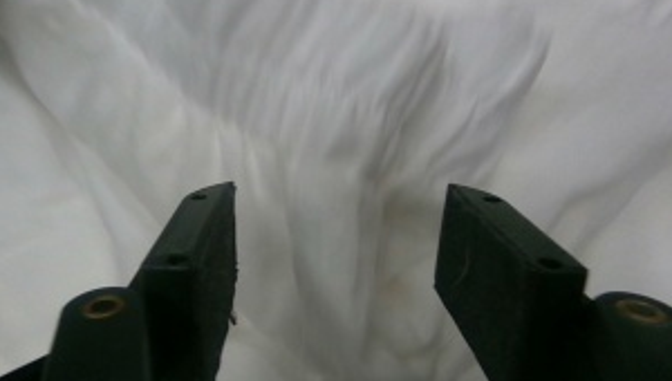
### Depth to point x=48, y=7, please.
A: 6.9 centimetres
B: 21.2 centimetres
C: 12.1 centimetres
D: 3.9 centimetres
B

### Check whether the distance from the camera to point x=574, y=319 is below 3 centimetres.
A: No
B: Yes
A

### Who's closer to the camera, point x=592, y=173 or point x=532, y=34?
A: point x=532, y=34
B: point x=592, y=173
B

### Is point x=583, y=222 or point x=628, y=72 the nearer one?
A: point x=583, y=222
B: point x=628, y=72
A

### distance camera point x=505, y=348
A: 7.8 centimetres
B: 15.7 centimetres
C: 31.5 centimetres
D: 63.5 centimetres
A

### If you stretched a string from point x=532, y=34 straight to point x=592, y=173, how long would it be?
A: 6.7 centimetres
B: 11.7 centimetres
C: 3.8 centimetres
A

